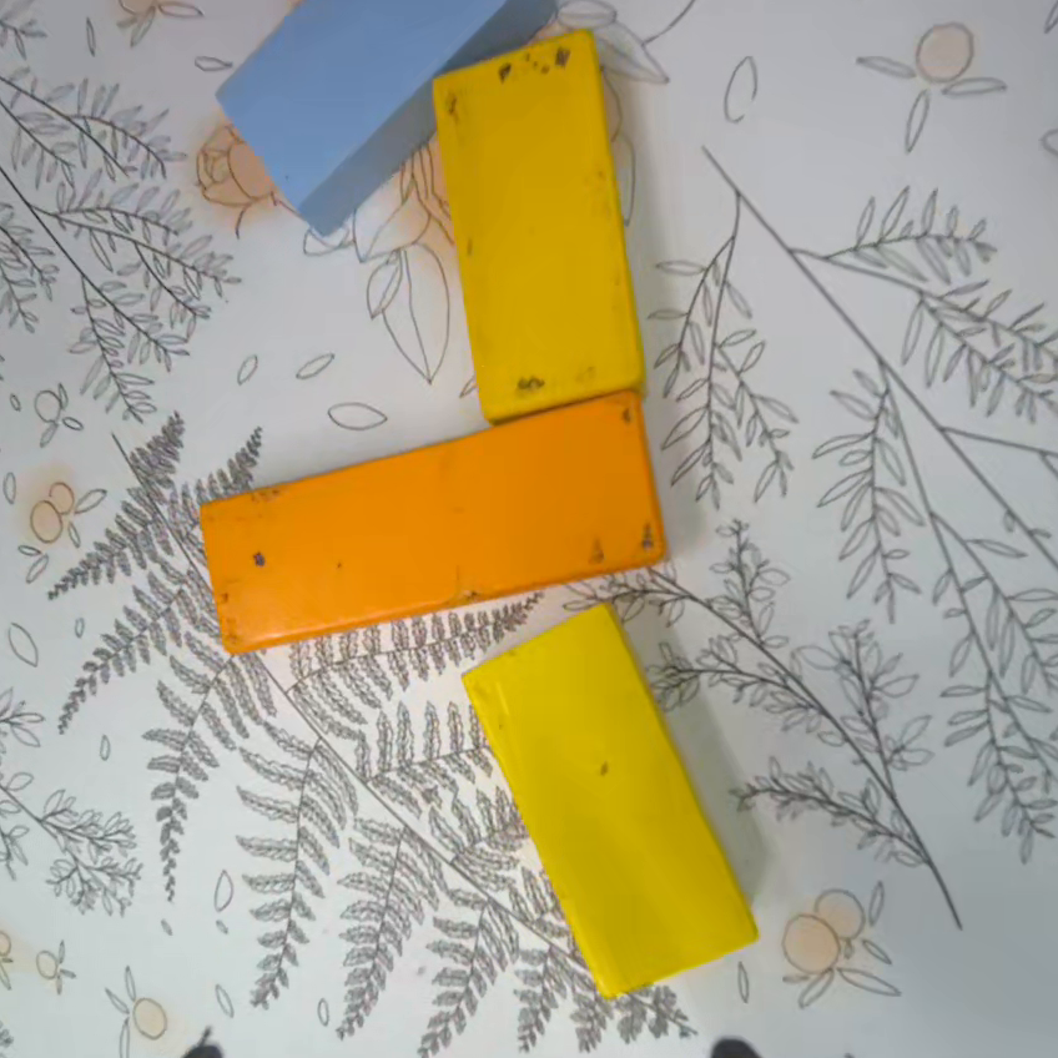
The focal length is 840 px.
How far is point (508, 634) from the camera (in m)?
0.166
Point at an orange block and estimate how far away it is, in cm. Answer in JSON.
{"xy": [514, 508], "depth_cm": 15.1}
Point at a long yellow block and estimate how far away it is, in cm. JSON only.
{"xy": [523, 129], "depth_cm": 14.8}
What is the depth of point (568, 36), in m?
0.146
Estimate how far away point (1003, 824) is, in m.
0.146
